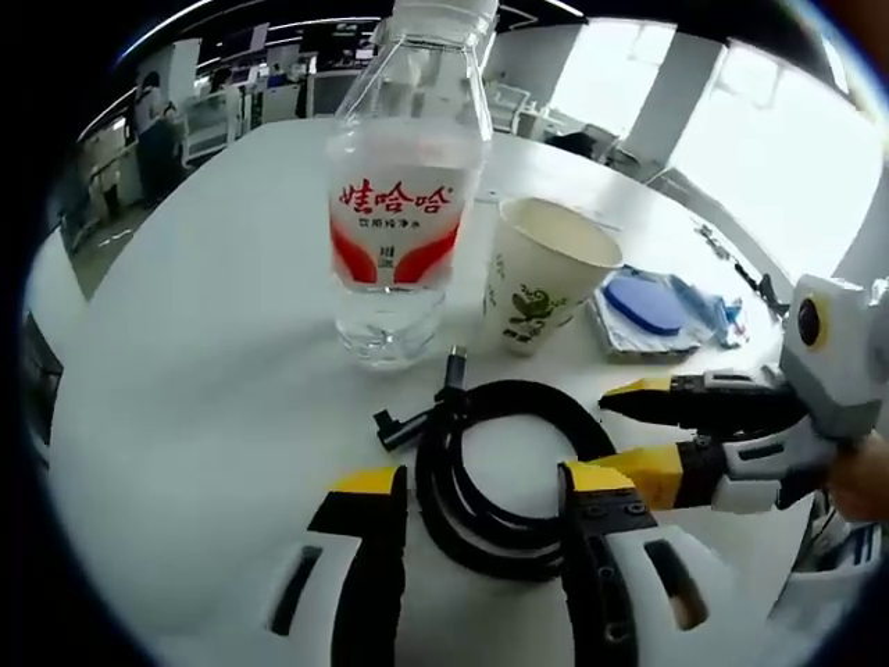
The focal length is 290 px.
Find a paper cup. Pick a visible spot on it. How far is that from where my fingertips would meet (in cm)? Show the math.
Where the fingertips would meet: pixel (467, 456), depth ≈ 12.4 cm
Paper cup: pixel (545, 289), depth ≈ 14.1 cm
Forward = object depth - fingertip depth = 14.1 - 12.4 = 1.7 cm
Right of the fingertips ≈ 3.8 cm
Down from the fingertips ≈ -7.7 cm
Straight-line distance = sqrt(forward^2 + right^2 + down^2) = sqrt(1.7^2 + 3.8^2 + (-7.7)^2) = 8.8 cm
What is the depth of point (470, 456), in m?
0.138
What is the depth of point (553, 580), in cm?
10.4
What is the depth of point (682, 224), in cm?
73.0
